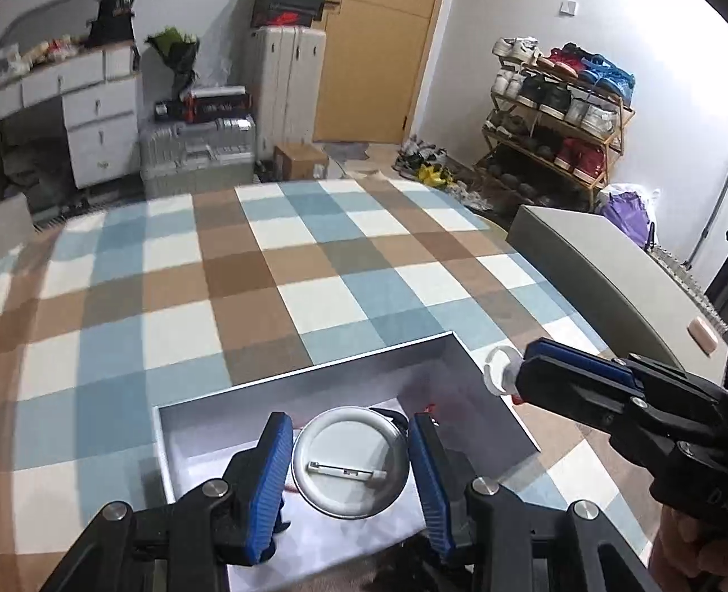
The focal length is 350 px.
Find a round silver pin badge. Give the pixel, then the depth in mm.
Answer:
(350,468), 106 mm

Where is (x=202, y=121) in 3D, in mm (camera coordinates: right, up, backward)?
(-598, 685, -1102)

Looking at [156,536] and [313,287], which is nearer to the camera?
[156,536]

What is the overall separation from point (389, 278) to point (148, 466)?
278mm

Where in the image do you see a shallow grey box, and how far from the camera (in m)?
(468, 381), 0.207 m

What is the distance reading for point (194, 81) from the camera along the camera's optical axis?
124.0 centimetres

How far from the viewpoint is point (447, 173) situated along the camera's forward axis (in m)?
1.64

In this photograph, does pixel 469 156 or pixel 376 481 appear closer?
pixel 376 481

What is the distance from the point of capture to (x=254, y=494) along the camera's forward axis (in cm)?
6.9

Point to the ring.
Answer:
(500,359)

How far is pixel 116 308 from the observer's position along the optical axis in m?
0.26

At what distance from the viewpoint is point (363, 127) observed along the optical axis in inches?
86.04

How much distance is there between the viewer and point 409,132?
231.4cm

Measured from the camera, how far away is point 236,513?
6.4cm

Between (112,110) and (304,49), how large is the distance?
2.810 ft

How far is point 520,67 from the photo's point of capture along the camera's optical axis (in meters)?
1.25

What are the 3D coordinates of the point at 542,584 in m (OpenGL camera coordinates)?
(0.109, -0.163, -0.129)

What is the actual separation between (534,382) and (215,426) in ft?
0.52

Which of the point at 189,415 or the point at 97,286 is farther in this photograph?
the point at 97,286

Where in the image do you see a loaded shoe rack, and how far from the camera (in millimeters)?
(558, 116), 1144 millimeters

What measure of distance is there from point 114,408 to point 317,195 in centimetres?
38.1
